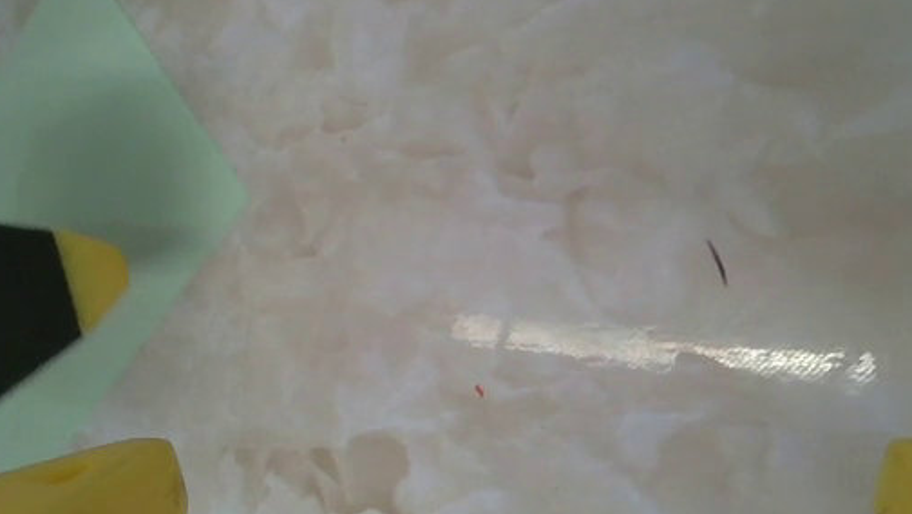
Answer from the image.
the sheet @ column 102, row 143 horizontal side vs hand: Left
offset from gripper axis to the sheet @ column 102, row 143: 0.182 meters left; 0.036 meters down
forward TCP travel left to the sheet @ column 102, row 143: 0.216 meters
